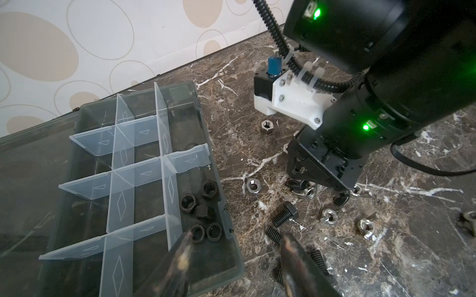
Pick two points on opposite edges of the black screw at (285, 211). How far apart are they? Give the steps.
Actual span ≈ 3.4 cm
Edge pixels: (272, 218), (295, 207)
Span in the image = √((295 − 272)² + (218 − 207)²) = 25 px
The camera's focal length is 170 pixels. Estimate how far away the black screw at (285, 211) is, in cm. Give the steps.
Distance = focal length × actual span ÷ span in the image = 170 × 3.4 ÷ 25 = 23.1 cm
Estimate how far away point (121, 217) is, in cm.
20.6
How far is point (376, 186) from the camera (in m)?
0.255
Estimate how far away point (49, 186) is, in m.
0.265
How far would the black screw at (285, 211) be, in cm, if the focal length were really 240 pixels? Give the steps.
Distance = focal length × actual span ÷ span in the image = 240 × 3.4 ÷ 25 = 32.6 cm
